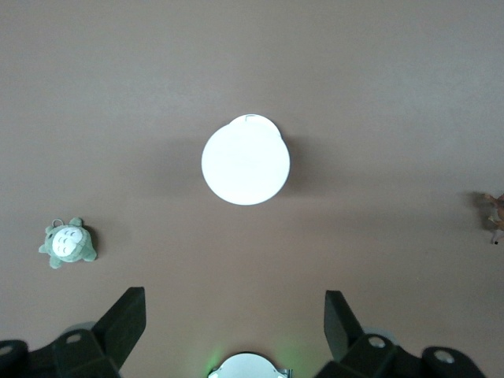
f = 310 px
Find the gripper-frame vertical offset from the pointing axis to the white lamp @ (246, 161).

8.2 cm up

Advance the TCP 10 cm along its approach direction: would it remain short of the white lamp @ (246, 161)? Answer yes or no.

Yes

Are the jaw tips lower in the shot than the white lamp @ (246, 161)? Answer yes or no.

Yes

